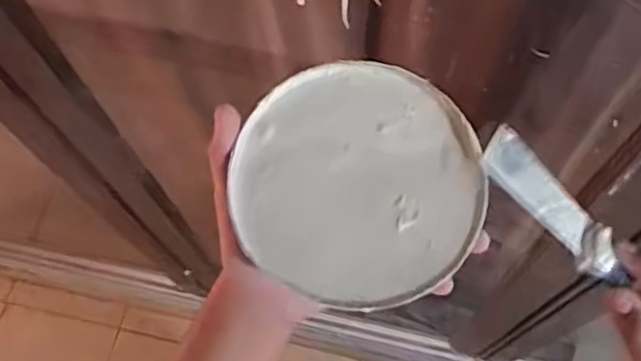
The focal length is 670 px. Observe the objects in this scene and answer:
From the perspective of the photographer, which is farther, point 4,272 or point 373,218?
point 4,272

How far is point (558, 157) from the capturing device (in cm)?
94.2

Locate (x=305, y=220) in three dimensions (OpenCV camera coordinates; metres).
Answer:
(-0.009, 0.024, 0.404)

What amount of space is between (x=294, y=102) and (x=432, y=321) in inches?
65.97

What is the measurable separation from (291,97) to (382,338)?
5.570 feet

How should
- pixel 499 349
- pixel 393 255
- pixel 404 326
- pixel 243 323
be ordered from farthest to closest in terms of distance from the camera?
pixel 404 326
pixel 499 349
pixel 243 323
pixel 393 255

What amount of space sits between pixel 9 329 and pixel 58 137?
1.429 meters

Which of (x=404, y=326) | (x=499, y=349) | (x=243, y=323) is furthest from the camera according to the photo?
(x=404, y=326)

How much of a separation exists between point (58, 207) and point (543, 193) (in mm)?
2031

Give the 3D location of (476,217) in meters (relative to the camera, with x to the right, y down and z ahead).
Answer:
(0.093, 0.022, 0.393)

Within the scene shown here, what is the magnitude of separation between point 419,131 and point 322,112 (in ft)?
0.202

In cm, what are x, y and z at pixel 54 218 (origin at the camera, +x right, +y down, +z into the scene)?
(-85.0, 12.1, 219.3)

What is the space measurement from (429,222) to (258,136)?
115 mm

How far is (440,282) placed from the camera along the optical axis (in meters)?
0.386

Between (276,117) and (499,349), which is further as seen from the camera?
(499,349)

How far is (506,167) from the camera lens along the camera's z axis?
15.89 inches

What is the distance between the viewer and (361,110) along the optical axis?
1.361 feet

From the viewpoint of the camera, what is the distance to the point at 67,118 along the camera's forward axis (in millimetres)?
843

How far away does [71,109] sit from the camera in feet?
2.731

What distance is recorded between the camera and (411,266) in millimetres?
390

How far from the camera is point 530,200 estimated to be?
402mm

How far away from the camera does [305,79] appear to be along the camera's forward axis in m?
0.417

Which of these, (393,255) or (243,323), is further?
(243,323)
